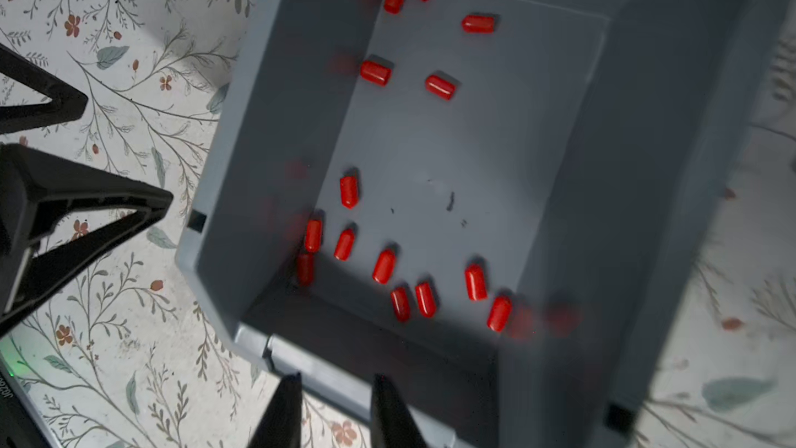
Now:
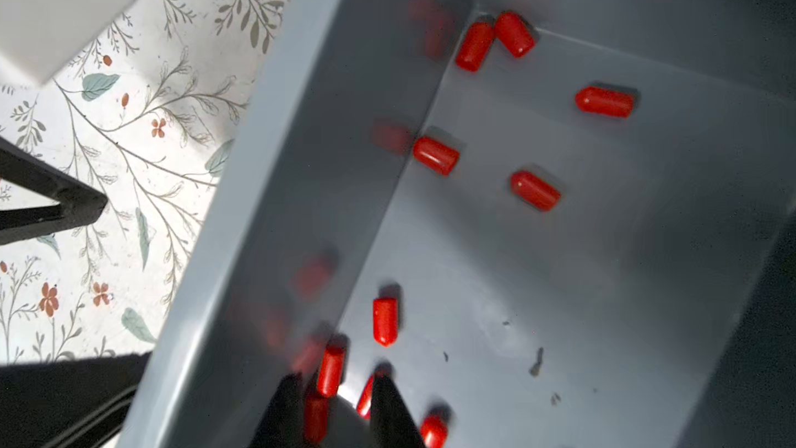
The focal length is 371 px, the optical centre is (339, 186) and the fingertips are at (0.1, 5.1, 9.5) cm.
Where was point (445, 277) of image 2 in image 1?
[388, 156]
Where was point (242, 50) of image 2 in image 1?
[229, 16]
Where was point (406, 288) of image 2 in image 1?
[362, 169]
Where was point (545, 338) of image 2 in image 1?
[454, 184]
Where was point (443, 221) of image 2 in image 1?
[383, 117]
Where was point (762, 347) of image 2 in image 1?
[576, 169]
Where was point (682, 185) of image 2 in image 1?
[527, 72]
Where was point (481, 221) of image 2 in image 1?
[408, 113]
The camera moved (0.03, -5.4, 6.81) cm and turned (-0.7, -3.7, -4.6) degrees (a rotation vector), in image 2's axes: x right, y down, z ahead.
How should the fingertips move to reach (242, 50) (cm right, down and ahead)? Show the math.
Match in image 1: (229, 16)
Lens distortion: small, but non-square pixels can throw off triangulation
Depth ≈ 20.5 cm
Right of the camera ≈ -5.4 cm
Down from the camera ≈ -7.0 cm
From the fingertips = (right, down, depth) - fingertips = (-5.4, -7.0, 20.5) - (0.1, 5.1, 9.5) = (-5.5, -12.1, 11.0) cm
Is that point where the fingertips would close? no
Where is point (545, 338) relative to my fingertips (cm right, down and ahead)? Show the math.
Match in image 1: (454, 184)
Lens distortion: small
With the camera's turn undone = (454, 184) rotated by (0.7, 3.7, 4.6) degrees = (481, 190)
Shift in y = 190 - 338 = -148 px
Pixels from centre = 190 - 186 = 4 px
Depth = (focal length · move down - pixels from centre · move ahead) / shift = (371 · (-5.4) - 4 · 6.81) / (-148) = (-2003.4 - 27.24) / (-148) = -2030.64 / (-148) = 13.7 cm
Right of the camera ≈ 7.6 cm
Down from the camera ≈ 5.2 cm
From the fingertips = (right, down, depth) - fingertips = (7.6, 5.2, 13.7) - (0.1, 5.1, 9.5) = (7.5, 0.1, 4.2) cm
Is that point where the fingertips would close? no
